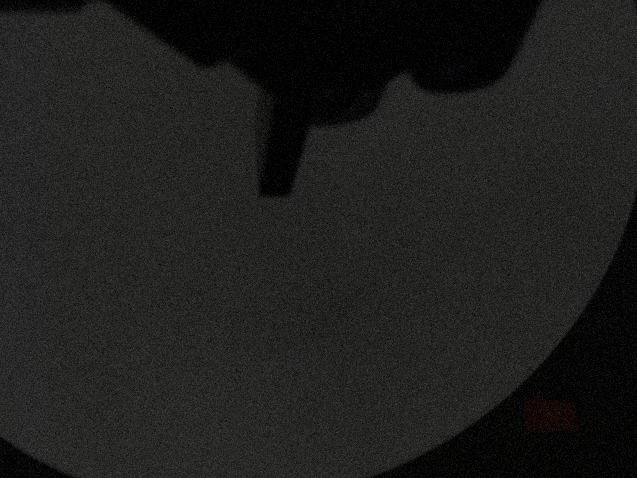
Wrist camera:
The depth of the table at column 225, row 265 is 52 cm.
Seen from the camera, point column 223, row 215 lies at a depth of 53 cm.
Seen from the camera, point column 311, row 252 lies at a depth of 52 cm.
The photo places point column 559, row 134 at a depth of 53 cm.
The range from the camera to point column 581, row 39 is 54 cm.
